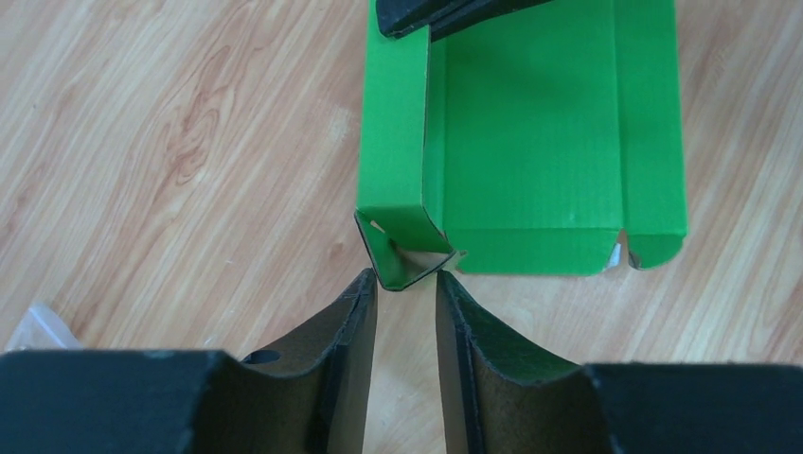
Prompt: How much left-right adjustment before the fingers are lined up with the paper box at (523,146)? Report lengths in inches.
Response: right 2.2

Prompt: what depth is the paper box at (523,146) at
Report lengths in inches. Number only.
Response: 7.7

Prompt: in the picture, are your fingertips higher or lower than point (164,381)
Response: higher

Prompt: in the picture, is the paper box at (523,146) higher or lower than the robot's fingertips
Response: higher

